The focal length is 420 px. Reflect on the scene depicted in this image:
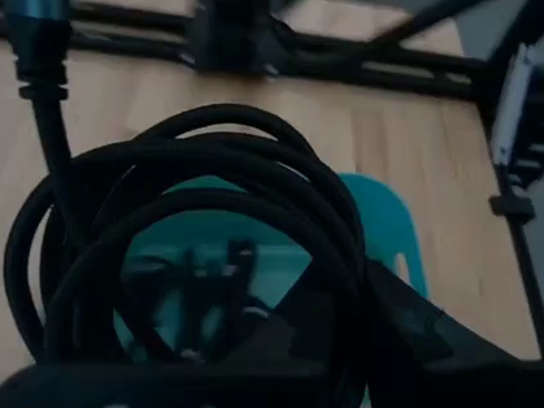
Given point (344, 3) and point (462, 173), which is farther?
point (344, 3)

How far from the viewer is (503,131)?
1.821 feet

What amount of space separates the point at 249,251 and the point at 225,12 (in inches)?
11.26

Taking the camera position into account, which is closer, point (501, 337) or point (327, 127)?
point (501, 337)

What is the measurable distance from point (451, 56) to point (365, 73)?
147 millimetres

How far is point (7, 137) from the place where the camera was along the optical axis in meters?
0.496

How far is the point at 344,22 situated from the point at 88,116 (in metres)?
0.401

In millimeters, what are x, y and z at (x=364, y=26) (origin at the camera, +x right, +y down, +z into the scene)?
(147, -281, 659)

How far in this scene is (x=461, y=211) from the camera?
0.509 meters

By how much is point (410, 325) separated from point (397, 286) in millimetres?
18

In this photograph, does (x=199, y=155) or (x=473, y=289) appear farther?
(x=473, y=289)

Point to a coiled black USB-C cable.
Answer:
(195, 169)

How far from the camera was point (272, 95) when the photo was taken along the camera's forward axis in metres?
0.572

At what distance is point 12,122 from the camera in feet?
1.661

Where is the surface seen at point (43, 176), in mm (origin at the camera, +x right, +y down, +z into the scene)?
(-245, -30, 476)

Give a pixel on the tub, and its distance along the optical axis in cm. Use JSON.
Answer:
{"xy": [397, 234], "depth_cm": 36.9}

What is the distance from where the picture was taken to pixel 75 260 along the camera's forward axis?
0.118 m

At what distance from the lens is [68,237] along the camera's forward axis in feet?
0.405

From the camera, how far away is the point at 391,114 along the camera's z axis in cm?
57.8
